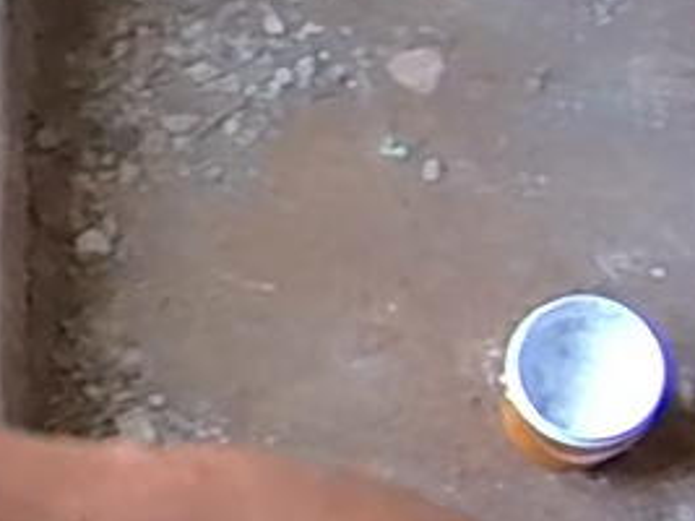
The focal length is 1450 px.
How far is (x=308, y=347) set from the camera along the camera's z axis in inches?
64.87

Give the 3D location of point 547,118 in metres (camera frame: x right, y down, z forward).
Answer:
(0.247, -0.175, 1.787)

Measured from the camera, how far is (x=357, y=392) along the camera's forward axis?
5.288 feet

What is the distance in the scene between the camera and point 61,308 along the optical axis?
1679 mm

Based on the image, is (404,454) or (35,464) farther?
(404,454)

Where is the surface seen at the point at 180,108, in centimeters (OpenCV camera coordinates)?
(-21.0, -19.2, 181.4)

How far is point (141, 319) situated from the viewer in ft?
5.510

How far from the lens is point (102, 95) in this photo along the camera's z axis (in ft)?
6.005

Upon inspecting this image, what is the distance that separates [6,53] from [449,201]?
580 millimetres

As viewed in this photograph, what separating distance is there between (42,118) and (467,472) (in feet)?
2.263

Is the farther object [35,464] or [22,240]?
[22,240]

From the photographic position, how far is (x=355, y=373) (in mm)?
1629

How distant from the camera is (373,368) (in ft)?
5.367

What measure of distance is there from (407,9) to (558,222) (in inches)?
15.16

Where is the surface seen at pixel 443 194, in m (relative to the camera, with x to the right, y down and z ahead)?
(0.116, -0.080, 1.749)

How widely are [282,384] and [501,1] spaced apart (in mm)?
623

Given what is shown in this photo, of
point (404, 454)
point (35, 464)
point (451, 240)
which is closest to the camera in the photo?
point (35, 464)

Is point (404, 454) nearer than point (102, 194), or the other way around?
point (404, 454)

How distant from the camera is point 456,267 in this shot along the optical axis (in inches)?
67.05

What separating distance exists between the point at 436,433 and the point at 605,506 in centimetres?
19.3

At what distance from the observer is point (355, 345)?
1654mm

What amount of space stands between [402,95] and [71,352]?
52.7 cm

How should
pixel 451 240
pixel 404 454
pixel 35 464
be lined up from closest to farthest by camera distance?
pixel 35 464 < pixel 404 454 < pixel 451 240
